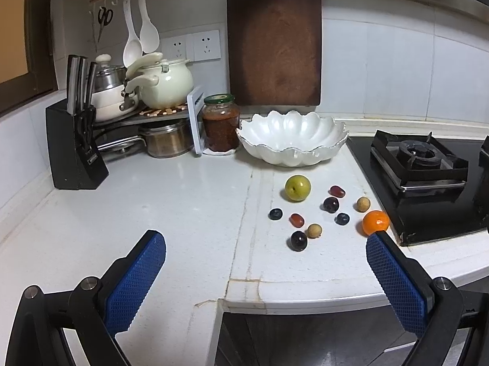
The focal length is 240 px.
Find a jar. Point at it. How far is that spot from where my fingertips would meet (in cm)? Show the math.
Where the fingertips would meet: pixel (265, 226), depth ≈ 13.1 cm
Jar: pixel (221, 114), depth ≈ 60.7 cm
Forward = object depth − fingertip depth = 60.7 − 13.1 = 47.6 cm
Right of the fingertips ≈ -11.4 cm
Down from the fingertips ≈ -15.8 cm
Total distance = √(forward² + right² + down²) = √(47.6² + (-11.4)² + (-15.8)²) = 51.4 cm
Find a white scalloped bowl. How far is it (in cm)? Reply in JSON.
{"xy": [293, 139], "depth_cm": 70.3}
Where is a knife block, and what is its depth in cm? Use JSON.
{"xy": [77, 167], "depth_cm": 47.0}
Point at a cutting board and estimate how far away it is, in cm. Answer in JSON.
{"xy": [273, 24], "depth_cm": 60.5}
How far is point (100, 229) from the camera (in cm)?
38.1
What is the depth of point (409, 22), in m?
0.581
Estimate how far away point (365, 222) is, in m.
0.354
